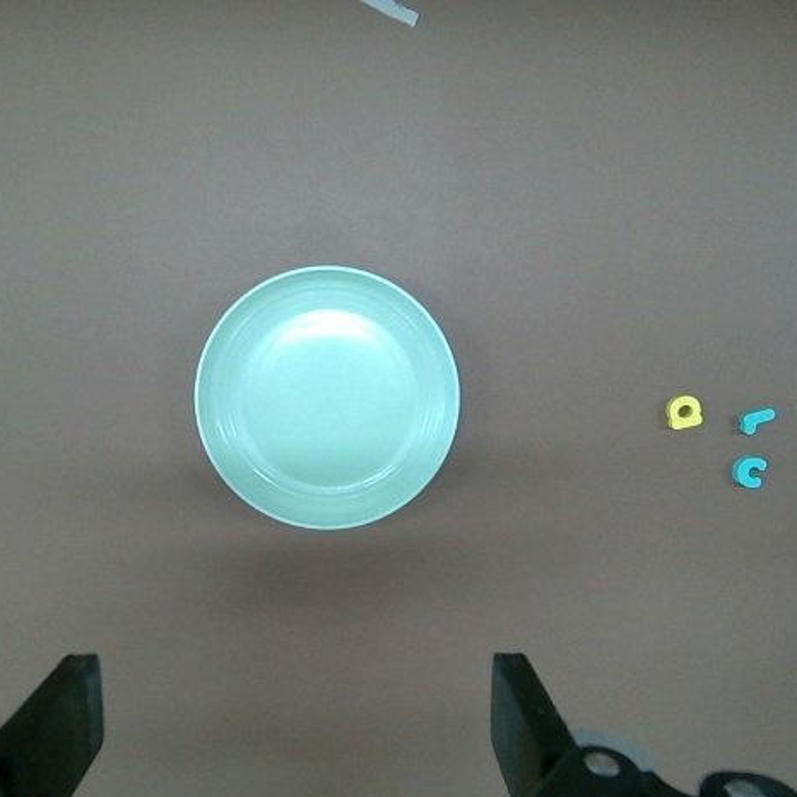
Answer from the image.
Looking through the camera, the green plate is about 20.3 in away.
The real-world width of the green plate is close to 7.8 in.
